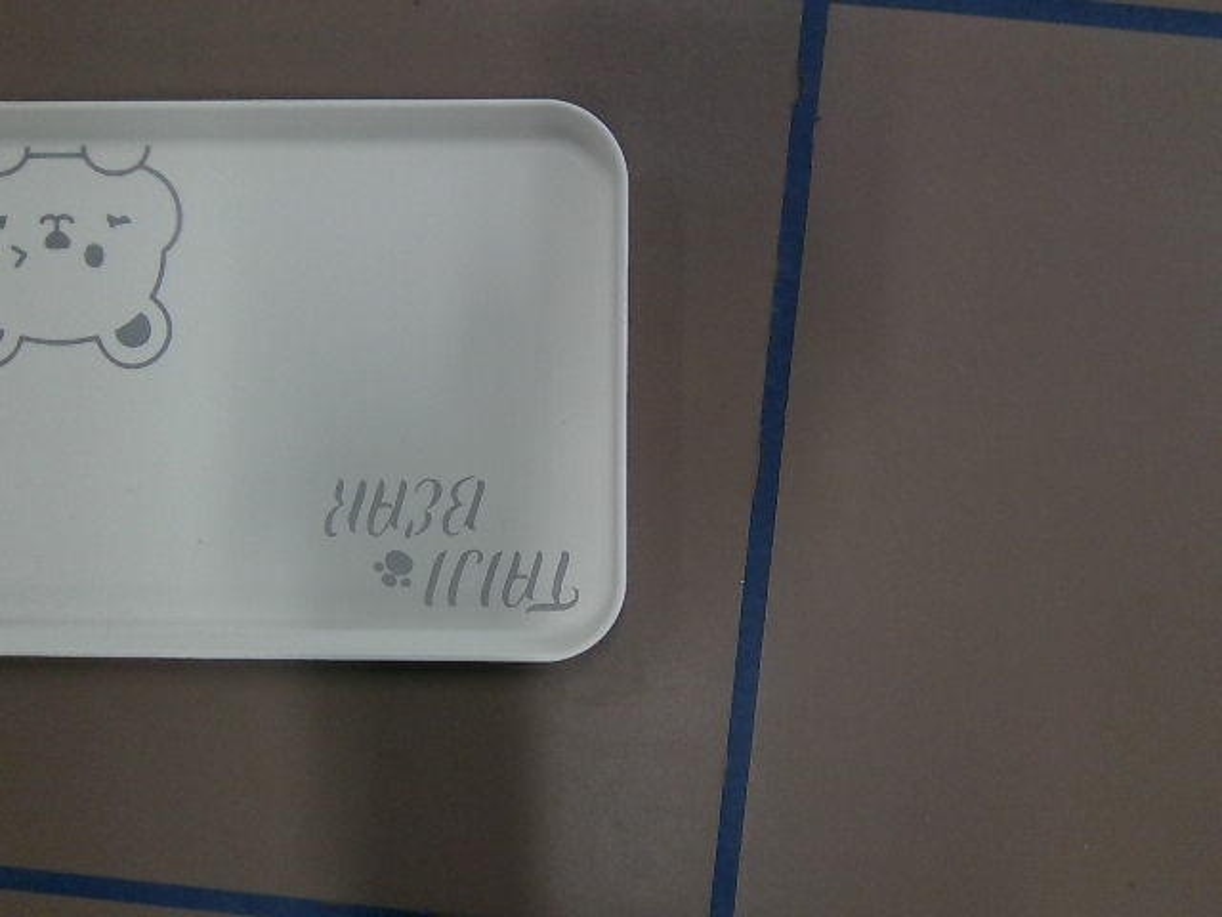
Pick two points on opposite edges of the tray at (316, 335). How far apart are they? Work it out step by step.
True size ≈ 22.4 cm
Opposite edges: (314, 102), (314, 656)
Size in pixels = 656 - 102 = 554 px
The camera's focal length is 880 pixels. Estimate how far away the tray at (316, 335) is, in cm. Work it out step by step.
Depth = focal length · true size / size in pixels = 880 · 22.4 / 554 = 35.6 cm
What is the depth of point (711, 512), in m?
0.36
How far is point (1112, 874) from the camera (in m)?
0.37
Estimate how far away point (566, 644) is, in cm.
35.8
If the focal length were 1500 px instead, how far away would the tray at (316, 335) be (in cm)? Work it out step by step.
Depth = focal length · true size / size in pixels = 1500 · 22.4 / 554 = 60.6 cm
